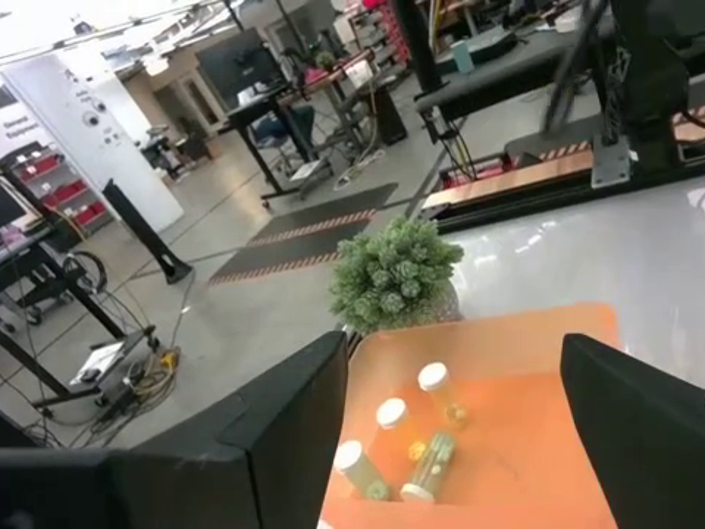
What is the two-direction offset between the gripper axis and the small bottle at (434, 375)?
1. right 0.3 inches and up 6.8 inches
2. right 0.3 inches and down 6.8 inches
2

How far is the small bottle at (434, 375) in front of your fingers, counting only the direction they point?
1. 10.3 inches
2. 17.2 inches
1

